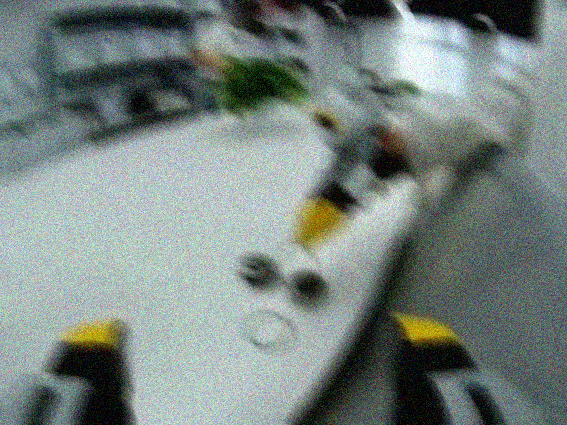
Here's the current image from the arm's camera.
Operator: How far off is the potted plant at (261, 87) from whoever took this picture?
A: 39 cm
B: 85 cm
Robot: B
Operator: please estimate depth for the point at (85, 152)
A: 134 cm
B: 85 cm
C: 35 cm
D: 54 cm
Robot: B
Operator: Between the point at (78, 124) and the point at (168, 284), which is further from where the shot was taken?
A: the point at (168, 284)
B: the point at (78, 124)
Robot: B
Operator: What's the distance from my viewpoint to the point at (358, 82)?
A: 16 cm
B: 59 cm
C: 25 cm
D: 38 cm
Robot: C
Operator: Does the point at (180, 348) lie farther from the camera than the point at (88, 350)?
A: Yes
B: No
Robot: A
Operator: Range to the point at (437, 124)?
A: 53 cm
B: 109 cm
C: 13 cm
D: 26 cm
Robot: D
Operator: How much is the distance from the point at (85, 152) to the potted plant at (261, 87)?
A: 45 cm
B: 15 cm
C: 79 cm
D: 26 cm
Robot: C
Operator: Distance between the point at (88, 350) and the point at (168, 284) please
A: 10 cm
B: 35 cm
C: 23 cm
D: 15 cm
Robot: C
